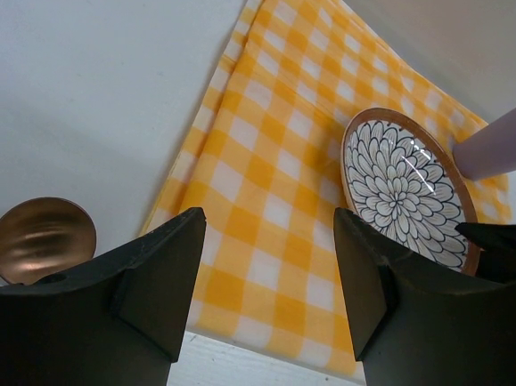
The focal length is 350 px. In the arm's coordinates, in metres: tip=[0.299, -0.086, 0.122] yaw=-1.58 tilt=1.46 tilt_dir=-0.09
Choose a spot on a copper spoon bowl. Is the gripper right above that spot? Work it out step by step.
Copper spoon bowl: at (48, 237)
Going straight down, the gripper lands at: (188, 277)
Error right in the picture: about -0.083 m
Error up in the picture: about 0.005 m
Picture right, in the arm's axes = (cos(yaw), sin(yaw)) = (cos(-1.58), sin(-1.58)) = (-0.009, -1.000)
Picture up, in the arm's axes = (-sin(yaw), cos(yaw)) = (1.000, -0.009)
Move = error right * picture right + error up * picture up = -0.083 * (-0.009, -1.000) + 0.005 * (1.000, -0.009) = (0.006, 0.083) m
Goal = tip + move = (0.299, -0.086) + (0.006, 0.083) = (0.305, -0.003) m
Length of the move = sqrt(0.006^2 + 0.083^2) = 0.083 m
Lined up (within 0.02 m)? 0.083 >= 0.02, so no
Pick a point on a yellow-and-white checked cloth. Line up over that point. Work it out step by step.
Yellow-and-white checked cloth: at (301, 66)
Going straight down, the gripper lands at: (188, 277)
Error right in the picture: about 0.090 m
Error up in the picture: about 0.244 m
Picture right, in the arm's axes = (cos(yaw), sin(yaw)) = (cos(-1.58), sin(-1.58)) = (-0.009, -1.000)
Picture up, in the arm's axes = (-sin(yaw), cos(yaw)) = (1.000, -0.009)
Move = error right * picture right + error up * picture up = 0.090 * (-0.009, -1.000) + 0.244 * (1.000, -0.009) = (0.243, -0.092) m
Goal = tip + move = (0.299, -0.086) + (0.243, -0.092) = (0.542, -0.178) m
Length of the move = sqrt(0.243^2 + (-0.092)^2) = 0.260 m
Already lined up (within 0.02 m)? 0.260 >= 0.02, so no
